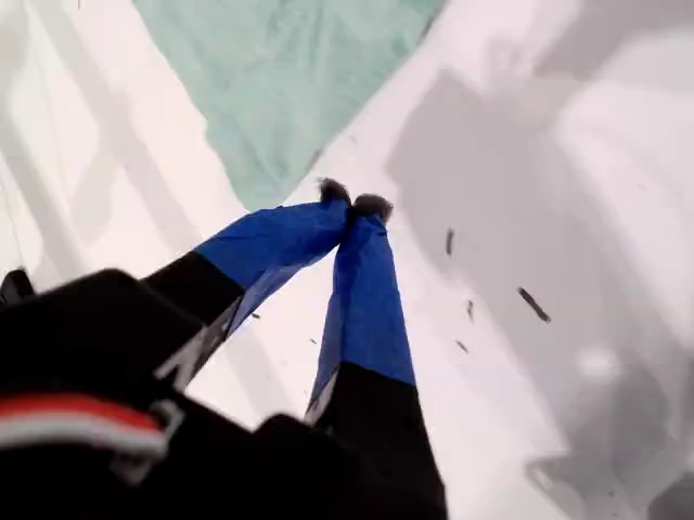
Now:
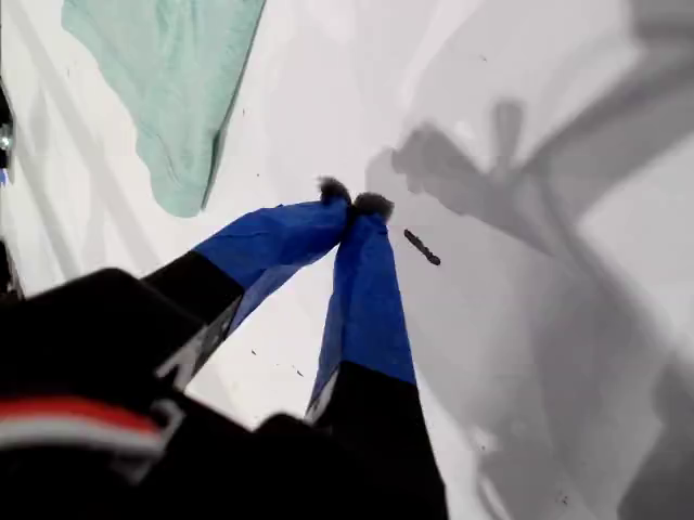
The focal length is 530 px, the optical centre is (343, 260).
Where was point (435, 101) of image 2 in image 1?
[611, 199]
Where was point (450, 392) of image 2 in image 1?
[550, 417]
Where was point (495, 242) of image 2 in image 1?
[634, 319]
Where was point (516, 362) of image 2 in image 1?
[623, 408]
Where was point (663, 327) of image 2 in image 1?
out of view
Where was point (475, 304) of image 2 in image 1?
[598, 359]
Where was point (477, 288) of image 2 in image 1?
[604, 348]
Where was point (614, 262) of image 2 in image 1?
out of view
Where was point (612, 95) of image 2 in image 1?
out of view
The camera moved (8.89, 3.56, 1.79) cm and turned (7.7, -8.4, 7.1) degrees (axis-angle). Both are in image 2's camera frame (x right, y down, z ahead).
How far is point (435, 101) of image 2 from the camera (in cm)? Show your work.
In image 1: (611, 199)
Lens distortion: small
With the camera's turn undone = (611, 199) rotated by (-7.7, 8.4, -7.1) degrees = (707, 228)
Shift in x = 707 - 435 = 272 px
Pixels from centre = 707 - 343 = 364 px
Depth = (focal length * move right - pixels from centre * move ahead) / shift = (530 * 8.89 - 364 * 1.79) / 272 = (4711.7 - 651.56) / 272 = 4060.14 / 272 = 14.9 cm
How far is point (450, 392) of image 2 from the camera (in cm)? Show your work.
In image 1: (550, 417)
Lens distortion: small
With the camera's turn undone = (550, 417) rotated by (-7.7, 8.4, -7.1) degrees = (685, 478)
Shift in x = 685 - 450 = 235 px
Pixels from centre = 685 - 343 = 342 px
Depth = (focal length * move right - pixels from centre * move ahead) / shift = (530 * 8.89 - 342 * 1.79) / 235 = (4711.7 - 612.18) / 235 = 4099.52 / 235 = 17.4 cm
